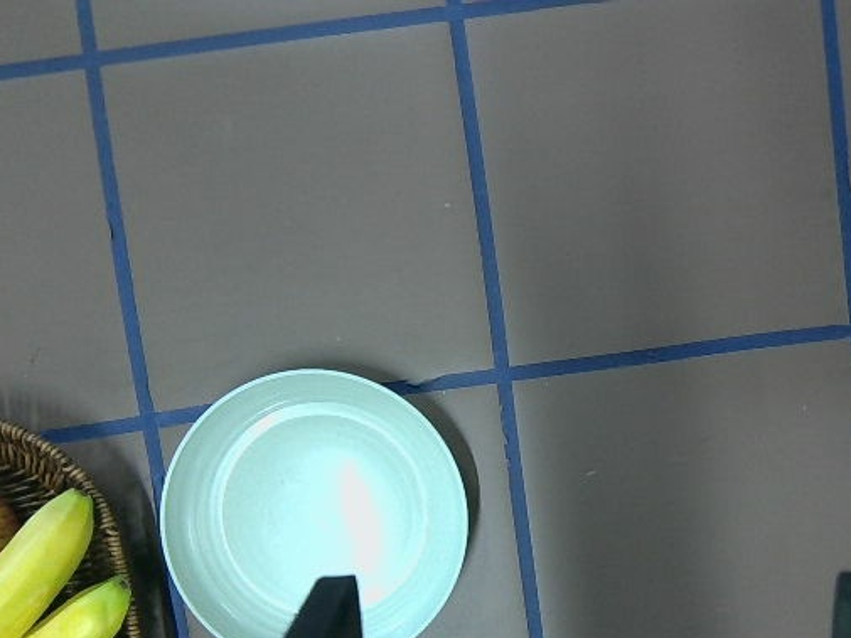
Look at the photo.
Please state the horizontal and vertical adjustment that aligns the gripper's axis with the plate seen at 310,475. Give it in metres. Shift 0.170 m left and 0.084 m down.
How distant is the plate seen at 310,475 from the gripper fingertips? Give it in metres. I estimate 0.394 m.
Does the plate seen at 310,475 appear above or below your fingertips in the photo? The plate seen at 310,475 appears above the fingertips in the photo.
